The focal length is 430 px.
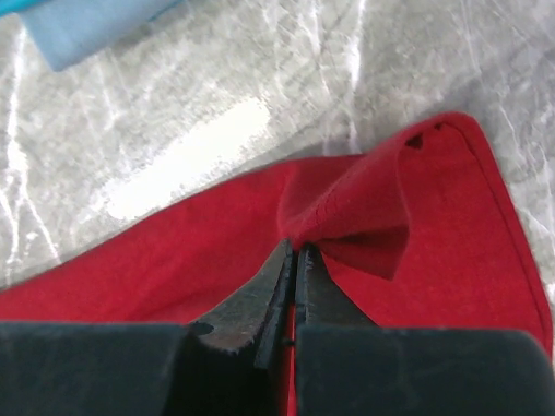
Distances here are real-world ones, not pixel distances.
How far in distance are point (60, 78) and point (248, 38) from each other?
0.390ft

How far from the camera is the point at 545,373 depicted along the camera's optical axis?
0.030m

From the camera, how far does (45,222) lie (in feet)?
0.983

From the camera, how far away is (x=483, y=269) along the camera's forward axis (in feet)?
0.767

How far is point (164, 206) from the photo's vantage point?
0.274 metres

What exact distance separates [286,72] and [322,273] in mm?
150

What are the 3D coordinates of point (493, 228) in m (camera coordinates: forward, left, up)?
(0.226, -0.118, -0.011)

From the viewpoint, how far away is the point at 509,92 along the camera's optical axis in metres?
0.204

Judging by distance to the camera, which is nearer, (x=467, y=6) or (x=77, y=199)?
(x=467, y=6)

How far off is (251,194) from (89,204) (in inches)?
4.43

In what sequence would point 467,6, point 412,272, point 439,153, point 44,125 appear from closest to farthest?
point 467,6 < point 439,153 < point 412,272 < point 44,125

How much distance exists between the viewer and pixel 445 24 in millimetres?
202

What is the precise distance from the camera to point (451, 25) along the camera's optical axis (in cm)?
20.1

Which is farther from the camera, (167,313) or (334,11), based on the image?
(167,313)

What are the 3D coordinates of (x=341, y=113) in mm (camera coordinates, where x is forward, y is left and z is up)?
(229, -35, 51)

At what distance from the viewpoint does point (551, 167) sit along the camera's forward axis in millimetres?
211

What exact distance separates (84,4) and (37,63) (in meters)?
0.084

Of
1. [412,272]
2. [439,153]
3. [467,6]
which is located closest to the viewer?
[467,6]

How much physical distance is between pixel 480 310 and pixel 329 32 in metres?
0.177

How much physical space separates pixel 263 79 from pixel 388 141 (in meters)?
0.076

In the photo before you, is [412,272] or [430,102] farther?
[412,272]

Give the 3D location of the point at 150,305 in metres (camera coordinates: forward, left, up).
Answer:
(0.290, 0.083, -0.063)

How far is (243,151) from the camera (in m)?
0.249
